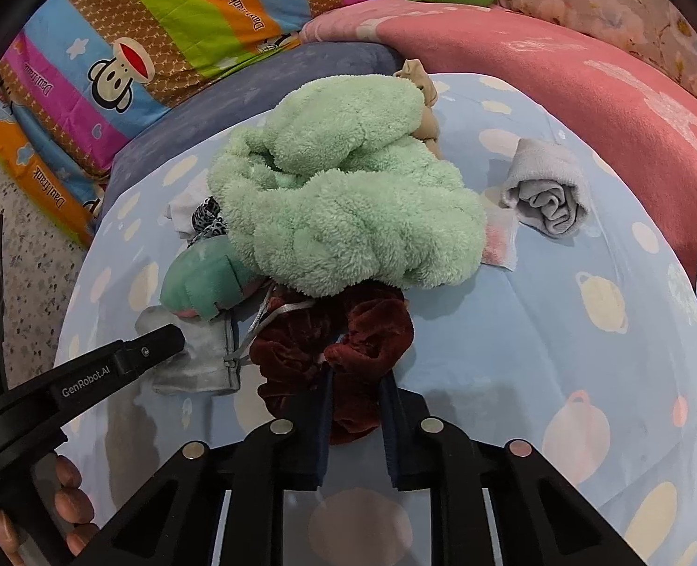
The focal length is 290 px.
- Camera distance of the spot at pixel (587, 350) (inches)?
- That's 4.3 in.
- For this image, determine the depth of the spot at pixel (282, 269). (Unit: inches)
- Roughly 4.1 in.
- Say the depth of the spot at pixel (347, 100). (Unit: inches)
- The spot at pixel (347, 100) sits about 4.3 in away.
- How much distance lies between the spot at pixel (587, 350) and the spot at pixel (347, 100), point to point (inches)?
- Straight line: 6.6 in.
